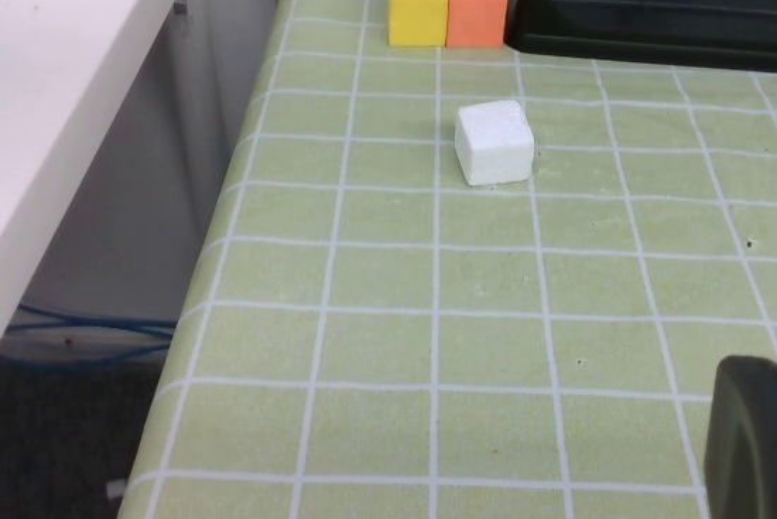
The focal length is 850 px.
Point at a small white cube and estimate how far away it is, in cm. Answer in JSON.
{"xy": [495, 142], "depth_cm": 43.6}
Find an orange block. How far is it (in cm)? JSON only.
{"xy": [476, 6], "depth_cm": 53.5}
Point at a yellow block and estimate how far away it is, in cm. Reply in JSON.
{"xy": [417, 6], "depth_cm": 53.2}
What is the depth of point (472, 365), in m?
0.363
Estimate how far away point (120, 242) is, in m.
1.056
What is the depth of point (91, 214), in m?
1.024
